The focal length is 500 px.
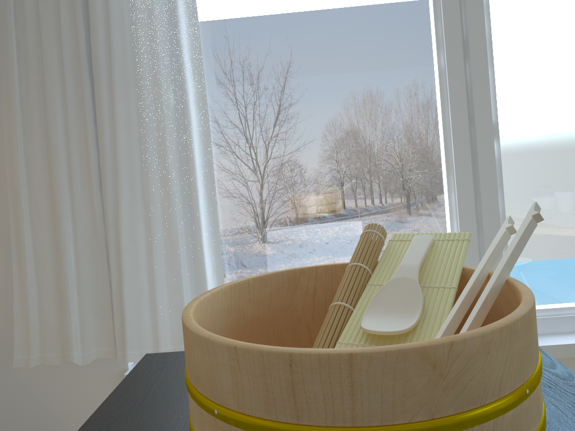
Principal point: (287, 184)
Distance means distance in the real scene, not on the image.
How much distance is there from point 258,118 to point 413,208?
2.27ft

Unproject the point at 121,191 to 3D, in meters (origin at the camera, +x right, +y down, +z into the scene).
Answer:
(-0.58, 0.02, 1.73)

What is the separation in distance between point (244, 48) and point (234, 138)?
0.35 meters

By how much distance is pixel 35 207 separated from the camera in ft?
5.93

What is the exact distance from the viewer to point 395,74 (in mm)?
1904

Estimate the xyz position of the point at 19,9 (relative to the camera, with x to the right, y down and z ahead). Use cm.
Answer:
(-97, -64, 180)

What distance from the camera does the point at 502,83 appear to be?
6.20 feet

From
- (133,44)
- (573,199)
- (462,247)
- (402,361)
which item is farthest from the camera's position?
(573,199)

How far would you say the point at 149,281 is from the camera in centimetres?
175

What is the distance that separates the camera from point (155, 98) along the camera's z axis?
1.76 m

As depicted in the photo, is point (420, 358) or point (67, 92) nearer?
point (420, 358)

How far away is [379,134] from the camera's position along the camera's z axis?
6.27 feet

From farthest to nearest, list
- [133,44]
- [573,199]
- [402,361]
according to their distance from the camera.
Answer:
[573,199], [133,44], [402,361]

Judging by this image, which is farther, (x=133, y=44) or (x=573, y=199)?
(x=573, y=199)

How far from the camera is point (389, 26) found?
1900mm

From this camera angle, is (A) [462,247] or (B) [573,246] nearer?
(A) [462,247]

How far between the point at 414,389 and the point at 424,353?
0.09 ft

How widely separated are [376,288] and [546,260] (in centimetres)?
153

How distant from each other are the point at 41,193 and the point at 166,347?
0.72 m

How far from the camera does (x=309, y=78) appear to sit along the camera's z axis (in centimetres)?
192

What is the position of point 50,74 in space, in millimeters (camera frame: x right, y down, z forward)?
(-848, -394, 1781)

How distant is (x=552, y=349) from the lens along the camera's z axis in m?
1.76

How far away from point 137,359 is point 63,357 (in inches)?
11.0
